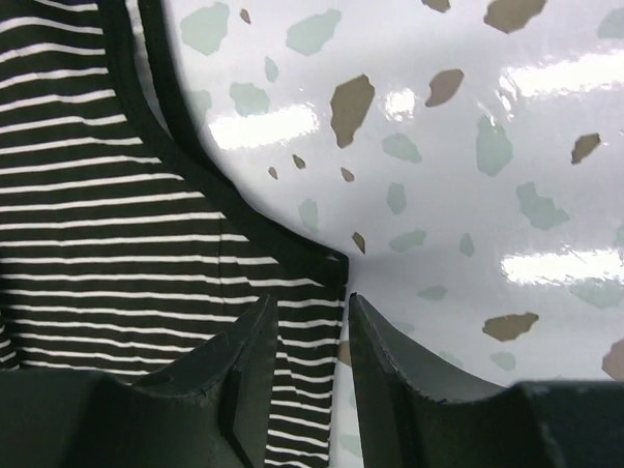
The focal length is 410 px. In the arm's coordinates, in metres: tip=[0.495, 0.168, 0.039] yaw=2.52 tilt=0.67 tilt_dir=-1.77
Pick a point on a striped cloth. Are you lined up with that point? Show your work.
Striped cloth: pixel (128, 254)
Going straight down, the gripper lands at: (325, 288)
Offset right in the image ≈ -0.098 m
Offset up in the image ≈ 0.006 m
Image right, in the arm's axes = (cos(yaw), sin(yaw)) = (cos(2.52), sin(2.52)) = (-0.813, 0.582)
Image up, in the arm's axes = (-sin(yaw), cos(yaw)) = (-0.582, -0.813)
Move = offset right · image right + offset up · image up = -0.098 · (-0.813, 0.582) + 0.006 · (-0.582, -0.813) = (0.076, -0.062) m
Target = tip + move = (0.495, 0.168) + (0.076, -0.062) = (0.571, 0.106) m
Distance to move = √(0.076² + (-0.062)²) = 0.098 m
Lined up (within 0.02 m)? 0.098 ≥ 0.02, so no
